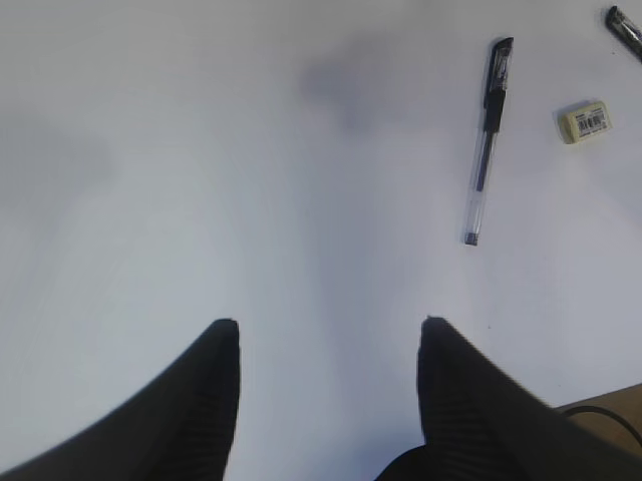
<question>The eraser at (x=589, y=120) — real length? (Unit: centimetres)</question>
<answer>I make the eraser at (x=589, y=120) about 3.5 centimetres.</answer>
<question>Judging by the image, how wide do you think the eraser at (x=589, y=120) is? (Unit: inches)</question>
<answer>Around 0.9 inches, I'd say.</answer>
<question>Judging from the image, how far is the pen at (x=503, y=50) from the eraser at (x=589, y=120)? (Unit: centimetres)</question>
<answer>My estimate is 8.3 centimetres.</answer>
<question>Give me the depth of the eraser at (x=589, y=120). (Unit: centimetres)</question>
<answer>Close to 36.5 centimetres.</answer>
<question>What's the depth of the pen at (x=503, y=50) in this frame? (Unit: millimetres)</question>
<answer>I'd estimate 355 millimetres.</answer>
